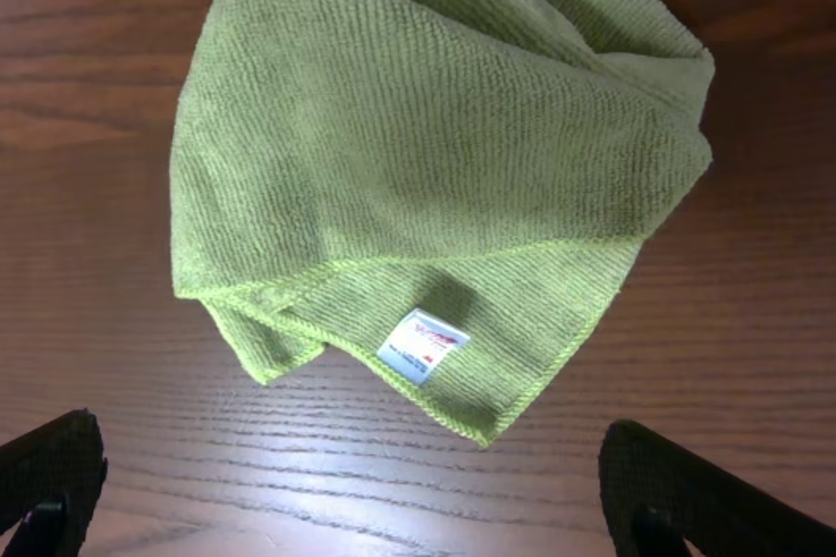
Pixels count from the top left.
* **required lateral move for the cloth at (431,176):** right
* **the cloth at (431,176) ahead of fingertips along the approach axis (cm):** 7.2
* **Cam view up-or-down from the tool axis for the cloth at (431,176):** up
